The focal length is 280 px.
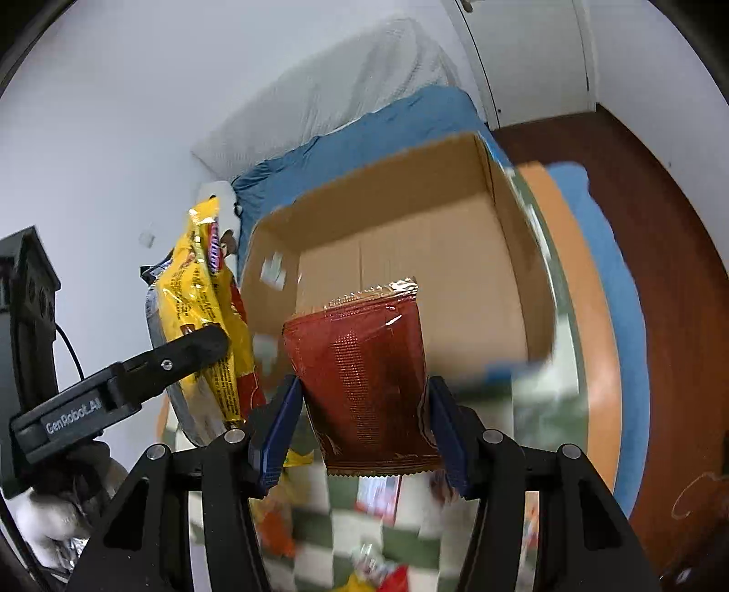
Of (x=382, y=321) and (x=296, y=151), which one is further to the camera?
(x=296, y=151)

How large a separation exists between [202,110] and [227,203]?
0.759m

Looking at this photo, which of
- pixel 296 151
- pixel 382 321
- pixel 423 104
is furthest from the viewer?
pixel 296 151

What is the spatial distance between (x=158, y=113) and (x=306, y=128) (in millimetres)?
1047

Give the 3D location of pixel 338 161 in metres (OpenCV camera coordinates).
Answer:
(-0.111, -0.665, 1.152)

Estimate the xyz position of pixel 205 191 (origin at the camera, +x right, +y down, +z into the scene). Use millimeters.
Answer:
(-936, -699, 1387)

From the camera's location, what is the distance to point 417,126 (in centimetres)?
97.7

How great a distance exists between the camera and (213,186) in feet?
4.555

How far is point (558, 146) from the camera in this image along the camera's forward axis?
1112mm

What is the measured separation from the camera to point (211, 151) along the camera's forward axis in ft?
5.046

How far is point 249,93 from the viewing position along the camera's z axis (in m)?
1.231

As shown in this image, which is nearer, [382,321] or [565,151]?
[382,321]

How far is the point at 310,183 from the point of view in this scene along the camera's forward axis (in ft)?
3.955

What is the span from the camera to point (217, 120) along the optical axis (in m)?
1.367

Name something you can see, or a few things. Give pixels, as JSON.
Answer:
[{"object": "red sachet", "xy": [364, 387]}, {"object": "open cardboard box", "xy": [520, 273]}]

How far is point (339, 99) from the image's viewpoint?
131.5cm

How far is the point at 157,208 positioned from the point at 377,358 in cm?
169.9

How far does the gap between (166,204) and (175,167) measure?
27.3 cm
